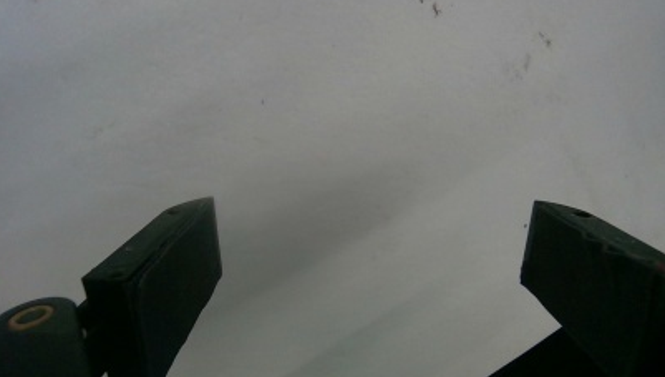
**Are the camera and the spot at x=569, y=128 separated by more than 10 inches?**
No

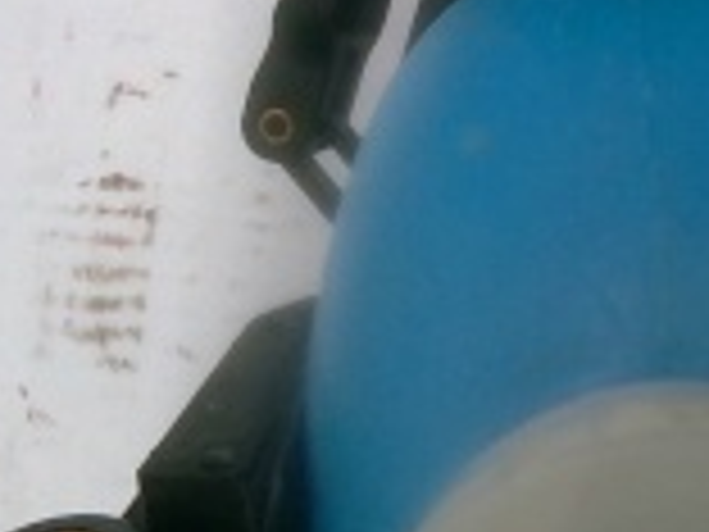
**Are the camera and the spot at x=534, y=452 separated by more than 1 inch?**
Yes

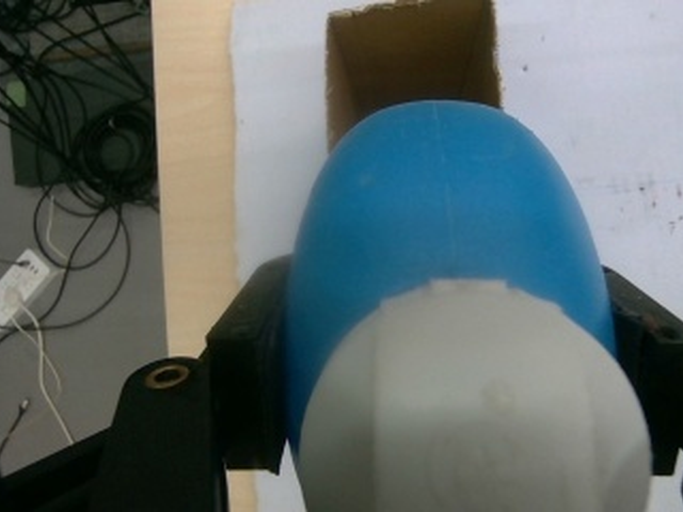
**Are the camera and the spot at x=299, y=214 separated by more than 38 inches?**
No

